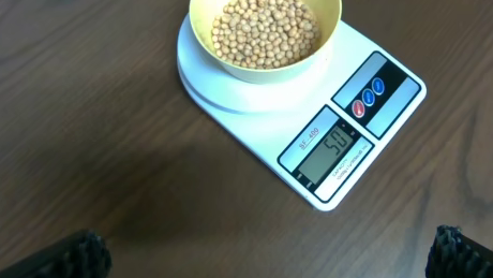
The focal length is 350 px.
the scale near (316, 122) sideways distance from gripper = 40 mm to the right
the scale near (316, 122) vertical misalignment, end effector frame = 55 mm down
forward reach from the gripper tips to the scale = 201 mm
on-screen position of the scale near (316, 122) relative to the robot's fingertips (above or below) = above
